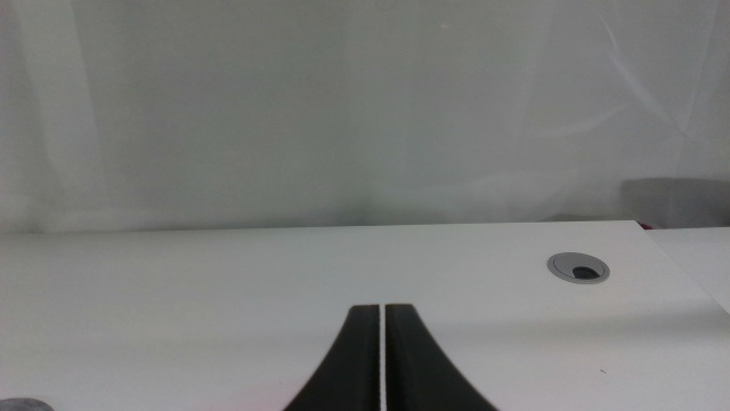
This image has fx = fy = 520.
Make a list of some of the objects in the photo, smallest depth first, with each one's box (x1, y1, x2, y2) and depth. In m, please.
- gray round cable grommet: [548, 252, 610, 284], 0.531 m
- translucent plastic sheet: [0, 0, 730, 232], 0.543 m

